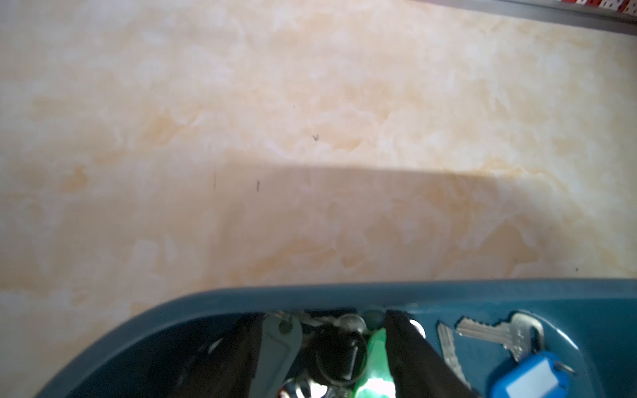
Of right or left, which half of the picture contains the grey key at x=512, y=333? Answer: right
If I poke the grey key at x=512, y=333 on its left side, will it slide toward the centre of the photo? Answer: no
